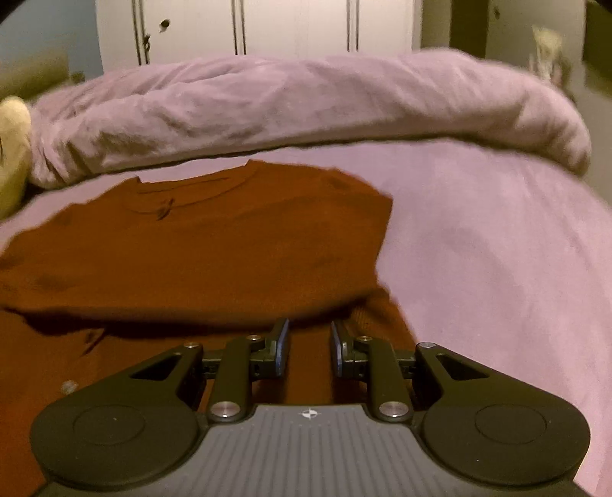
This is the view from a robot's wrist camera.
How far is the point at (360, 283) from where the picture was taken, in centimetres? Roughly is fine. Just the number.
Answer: 19
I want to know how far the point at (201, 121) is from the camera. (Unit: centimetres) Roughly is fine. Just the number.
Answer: 39
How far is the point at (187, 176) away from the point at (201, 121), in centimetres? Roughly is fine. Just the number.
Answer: 10
